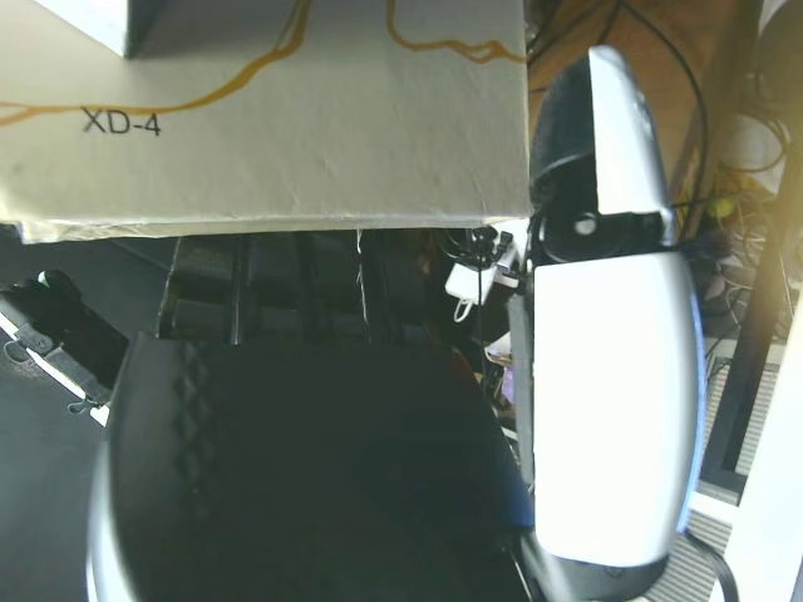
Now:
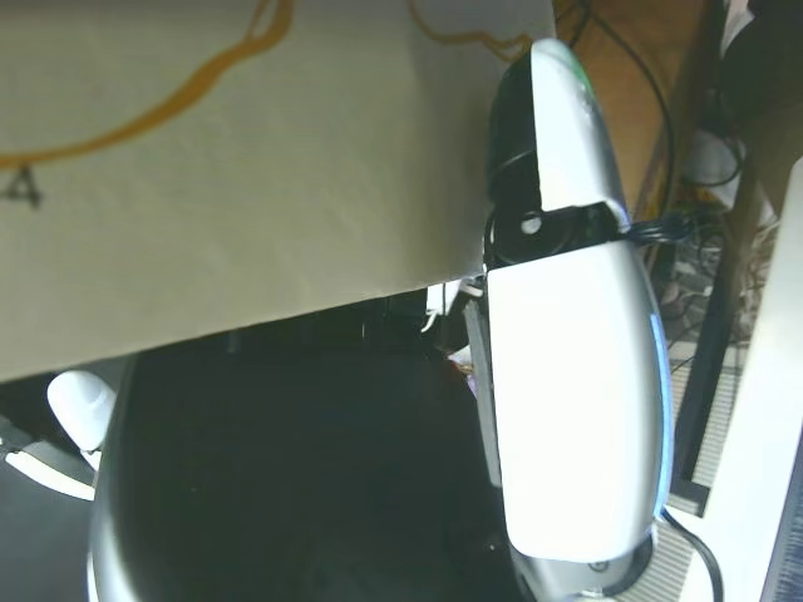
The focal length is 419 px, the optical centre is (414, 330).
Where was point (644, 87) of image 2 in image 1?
[677, 71]
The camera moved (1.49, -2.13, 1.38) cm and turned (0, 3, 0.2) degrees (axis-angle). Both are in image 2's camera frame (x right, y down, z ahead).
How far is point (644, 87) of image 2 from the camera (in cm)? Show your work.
Match in image 1: (677, 71)
Lens distortion: too large to triangulate
Depth by eye: about 53.3 cm
